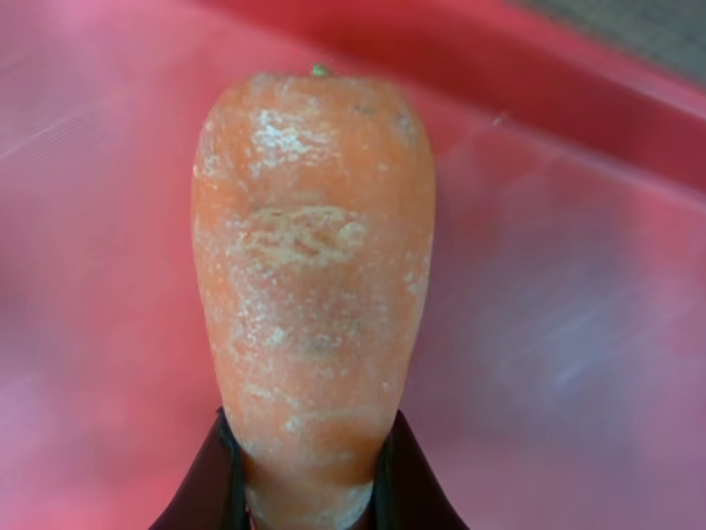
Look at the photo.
i need the depth for the point at (474,452)
(A) 30.4 inches
(B) 16.2 inches
(C) 4.6 inches
(D) 8.6 inches
Answer: C
When you look at this photo, can you tell me which of the two, the point at (421,153) or the point at (655,277), is positioned farther away from the camera that took it?
(A) the point at (421,153)
(B) the point at (655,277)
Answer: B
Estimate depth: the point at (156,208).
(A) 0.4 inches
(B) 1.6 inches
(C) 0.7 inches
(D) 3.4 inches
Answer: D
